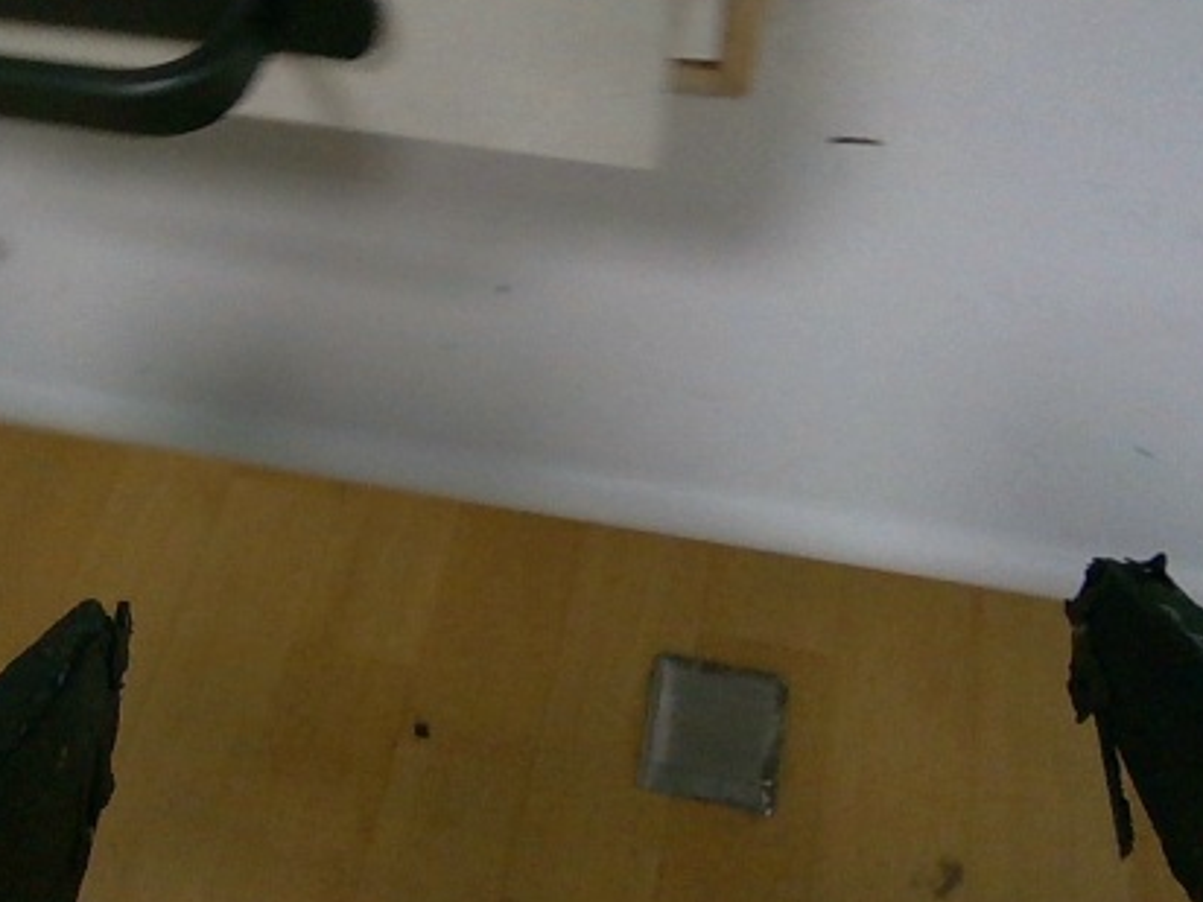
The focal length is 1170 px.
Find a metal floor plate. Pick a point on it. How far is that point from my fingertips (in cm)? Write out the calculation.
Where the fingertips would meet: pixel (542, 604), depth ≈ 10.0 cm
Metal floor plate: pixel (713, 731), depth ≈ 104.2 cm
Forward = object depth - fingertip depth = 104.2 - 10.0 = 94.2 cm
Right of the fingertips ≈ 22.8 cm
Down from the fingertips ≈ 32.6 cm
Total distance = √(forward² + right² + down²) = √(94.2² + 22.8² + 32.6²) = 102.3 cm
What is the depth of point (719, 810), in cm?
100.8
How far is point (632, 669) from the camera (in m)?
1.08
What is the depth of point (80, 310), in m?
0.39
